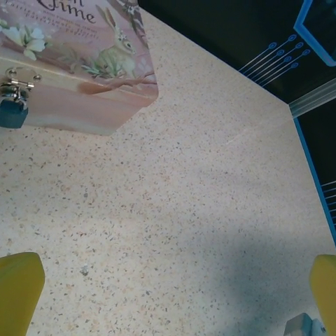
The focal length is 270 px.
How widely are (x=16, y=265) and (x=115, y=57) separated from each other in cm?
21.3

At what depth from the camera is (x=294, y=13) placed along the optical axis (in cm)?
54.7

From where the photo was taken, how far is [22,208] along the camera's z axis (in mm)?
232

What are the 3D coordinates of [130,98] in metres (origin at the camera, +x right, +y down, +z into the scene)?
(-0.034, -0.064, 0.252)

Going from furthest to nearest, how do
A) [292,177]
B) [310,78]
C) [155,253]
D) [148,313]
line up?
[310,78], [292,177], [155,253], [148,313]

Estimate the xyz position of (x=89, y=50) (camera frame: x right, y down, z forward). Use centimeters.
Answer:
(-6.6, -9.9, 23.0)

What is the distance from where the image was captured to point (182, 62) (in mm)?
493

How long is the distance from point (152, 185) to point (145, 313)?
0.141 metres

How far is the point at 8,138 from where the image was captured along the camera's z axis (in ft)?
0.805

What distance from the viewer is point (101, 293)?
0.815 ft

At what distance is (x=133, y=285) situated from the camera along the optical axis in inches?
10.69

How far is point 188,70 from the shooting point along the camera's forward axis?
0.496 m

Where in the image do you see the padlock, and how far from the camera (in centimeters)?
[9, 112], 21.6 centimeters

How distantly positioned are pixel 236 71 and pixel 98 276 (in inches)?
21.92

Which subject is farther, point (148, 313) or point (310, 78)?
point (310, 78)

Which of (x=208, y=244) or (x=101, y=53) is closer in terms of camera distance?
(x=101, y=53)

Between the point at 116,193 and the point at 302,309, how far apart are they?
1.288 ft

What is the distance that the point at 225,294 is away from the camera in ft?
1.150

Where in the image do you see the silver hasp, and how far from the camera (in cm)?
(17, 82), 19.7 cm
